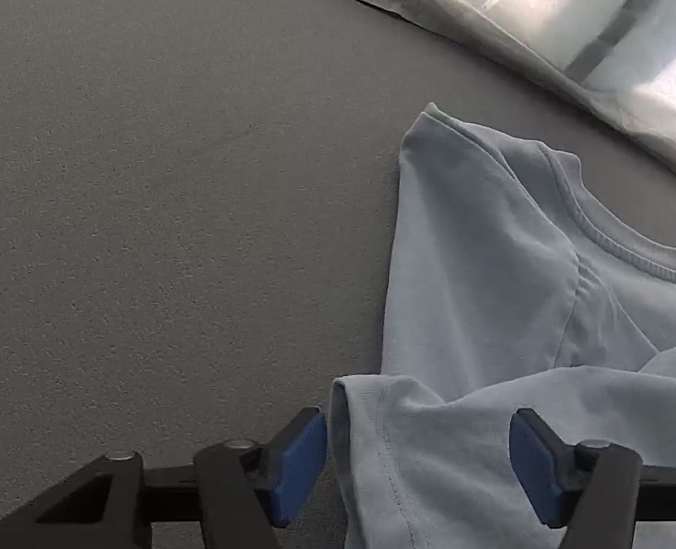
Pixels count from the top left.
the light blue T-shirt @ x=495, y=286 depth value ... 21.6 cm
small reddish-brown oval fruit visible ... N
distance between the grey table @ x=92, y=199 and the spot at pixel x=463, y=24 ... 24.6 cm
